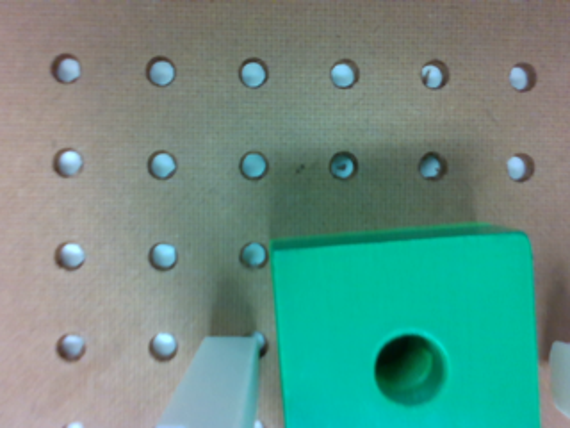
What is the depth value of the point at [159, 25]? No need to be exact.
Around 149 mm.
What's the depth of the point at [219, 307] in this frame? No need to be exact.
Its depth is about 154 mm.
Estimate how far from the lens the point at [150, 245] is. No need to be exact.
That's 152 mm.
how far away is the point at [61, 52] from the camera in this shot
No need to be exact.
Maybe 148 mm.
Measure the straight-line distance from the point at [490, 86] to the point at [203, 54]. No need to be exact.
Close to 80 mm.
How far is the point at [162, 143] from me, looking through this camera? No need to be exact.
About 151 mm.
